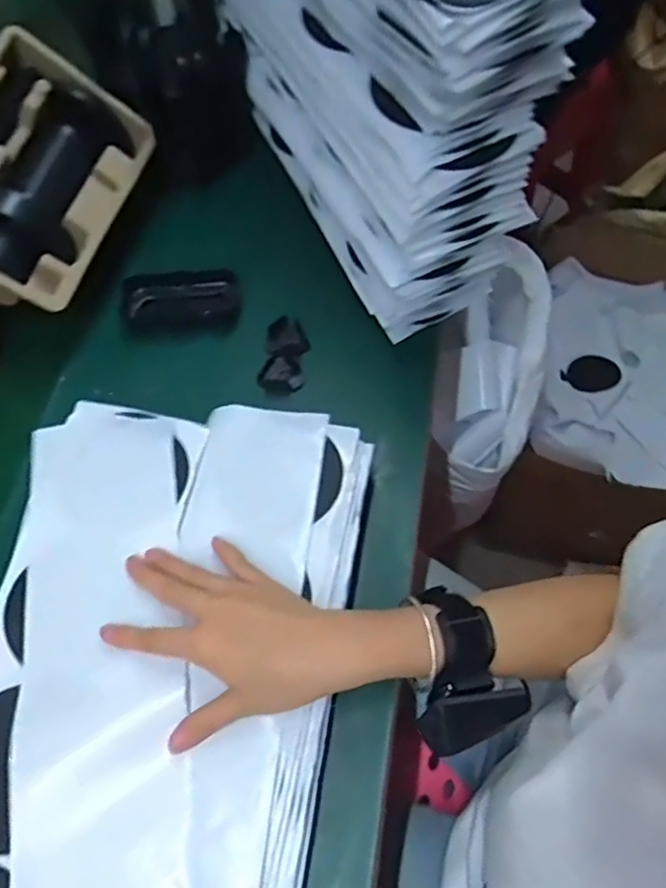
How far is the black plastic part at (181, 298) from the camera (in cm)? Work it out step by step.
Edges: (121, 304), (242, 299)
Physical size ≈ 11.7 cm
Size in the image = √((242 − 121)² + (304 − 299)²) = 121 px
Focal length ≈ 630 px
Depth = focal length × physical size / size in the image = 630 × 11.7 / 121 = 60.9 cm
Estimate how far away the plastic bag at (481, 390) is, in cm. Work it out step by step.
Edges: (507, 237), (475, 523)
Physical size ≈ 40.8 cm
Size in the image = √((507 − 475)² + (523 − 237)²) = 288 px
Depth = focal length × physical size / size in the image = 630 × 40.8 / 288 = 89.2 cm
